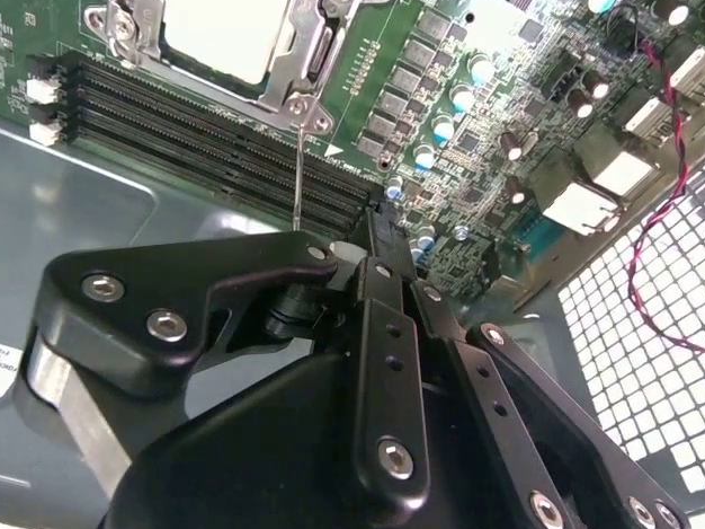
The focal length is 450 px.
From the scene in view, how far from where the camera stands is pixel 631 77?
16.5cm

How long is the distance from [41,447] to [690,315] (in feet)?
0.650

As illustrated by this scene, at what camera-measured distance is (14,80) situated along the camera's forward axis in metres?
0.190

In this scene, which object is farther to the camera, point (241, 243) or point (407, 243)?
point (407, 243)

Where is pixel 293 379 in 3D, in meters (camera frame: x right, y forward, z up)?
(-0.010, 0.078, -0.020)

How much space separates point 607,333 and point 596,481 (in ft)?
0.289

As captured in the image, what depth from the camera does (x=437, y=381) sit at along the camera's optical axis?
9.7 cm

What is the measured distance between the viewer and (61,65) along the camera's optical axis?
0.559 feet

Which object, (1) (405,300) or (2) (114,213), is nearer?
(1) (405,300)

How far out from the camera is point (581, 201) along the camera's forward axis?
0.557ft

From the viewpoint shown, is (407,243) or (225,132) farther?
(225,132)

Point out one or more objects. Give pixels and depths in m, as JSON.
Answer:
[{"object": "cpu", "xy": [233, 33], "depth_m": 0.161}, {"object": "perforated panel", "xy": [648, 329], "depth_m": 0.145}]

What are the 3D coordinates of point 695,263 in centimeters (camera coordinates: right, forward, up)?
(10.6, 13.7, 0.0)

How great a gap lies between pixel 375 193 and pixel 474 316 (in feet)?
0.309

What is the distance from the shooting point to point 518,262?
21.7 centimetres

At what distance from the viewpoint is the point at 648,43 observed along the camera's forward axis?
141 mm

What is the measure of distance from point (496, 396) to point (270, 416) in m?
0.044

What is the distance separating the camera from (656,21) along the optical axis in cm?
15.3
